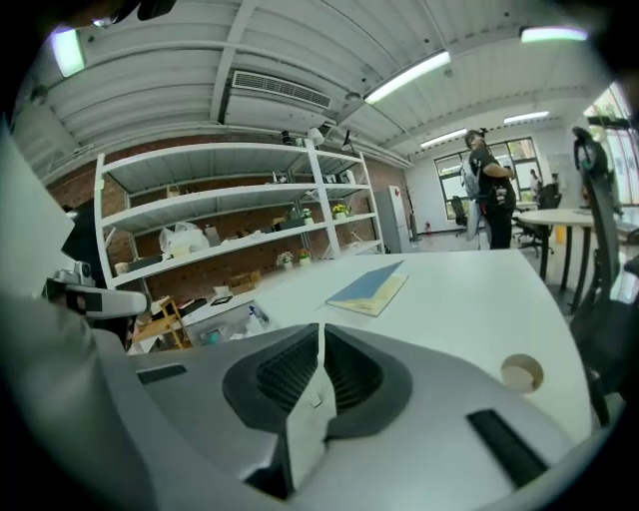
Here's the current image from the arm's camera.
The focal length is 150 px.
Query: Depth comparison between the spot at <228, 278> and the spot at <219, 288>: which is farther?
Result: The spot at <228, 278>.
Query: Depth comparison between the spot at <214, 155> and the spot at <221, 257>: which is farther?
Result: The spot at <221, 257>.
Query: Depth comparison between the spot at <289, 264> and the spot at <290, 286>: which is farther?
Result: The spot at <289, 264>.
